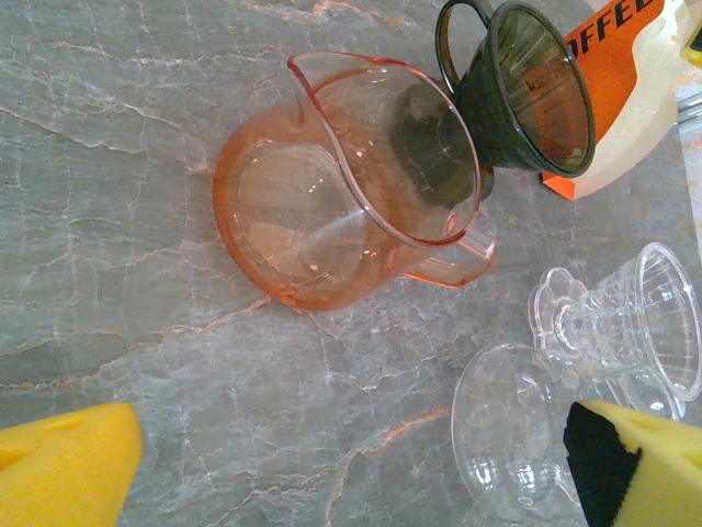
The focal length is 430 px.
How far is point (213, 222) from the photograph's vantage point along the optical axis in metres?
0.201

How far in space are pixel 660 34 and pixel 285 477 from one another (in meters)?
0.388

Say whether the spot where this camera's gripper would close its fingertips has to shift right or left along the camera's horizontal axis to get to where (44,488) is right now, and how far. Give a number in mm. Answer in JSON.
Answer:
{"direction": "left", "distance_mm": 49}

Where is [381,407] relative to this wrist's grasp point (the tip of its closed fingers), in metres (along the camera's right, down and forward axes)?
(0.018, 0.044, 0.143)

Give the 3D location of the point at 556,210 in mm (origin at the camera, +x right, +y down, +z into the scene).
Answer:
(194, -50, 395)

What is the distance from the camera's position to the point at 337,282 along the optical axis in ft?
0.655

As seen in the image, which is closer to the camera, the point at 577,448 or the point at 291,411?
the point at 577,448

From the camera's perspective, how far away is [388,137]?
8.46 inches

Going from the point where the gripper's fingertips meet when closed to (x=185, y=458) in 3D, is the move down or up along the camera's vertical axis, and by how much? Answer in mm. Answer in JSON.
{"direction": "down", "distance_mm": 44}

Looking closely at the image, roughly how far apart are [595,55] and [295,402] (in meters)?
0.359

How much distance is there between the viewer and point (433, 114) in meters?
0.184

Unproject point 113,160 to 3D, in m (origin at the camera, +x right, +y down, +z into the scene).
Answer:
(-0.098, -0.044, 0.180)

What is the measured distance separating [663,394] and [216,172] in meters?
0.317

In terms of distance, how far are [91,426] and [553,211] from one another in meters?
0.398

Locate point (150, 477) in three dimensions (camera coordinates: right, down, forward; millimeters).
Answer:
(-76, 82, 166)

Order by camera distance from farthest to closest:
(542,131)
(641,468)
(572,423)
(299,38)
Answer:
(542,131) > (299,38) > (572,423) > (641,468)

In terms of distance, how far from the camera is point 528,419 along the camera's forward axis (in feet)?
1.014

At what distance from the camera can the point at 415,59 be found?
0.314 meters

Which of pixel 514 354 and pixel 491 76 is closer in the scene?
pixel 491 76

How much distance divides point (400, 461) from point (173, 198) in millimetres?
181

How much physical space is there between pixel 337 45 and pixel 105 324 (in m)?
0.210

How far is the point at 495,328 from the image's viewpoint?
0.308 m

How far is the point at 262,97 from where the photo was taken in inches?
9.06

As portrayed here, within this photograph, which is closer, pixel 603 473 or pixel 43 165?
pixel 603 473

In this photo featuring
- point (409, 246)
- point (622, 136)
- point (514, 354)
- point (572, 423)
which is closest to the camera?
point (572, 423)

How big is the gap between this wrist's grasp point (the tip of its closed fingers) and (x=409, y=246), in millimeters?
75

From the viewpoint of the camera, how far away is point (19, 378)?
149 millimetres
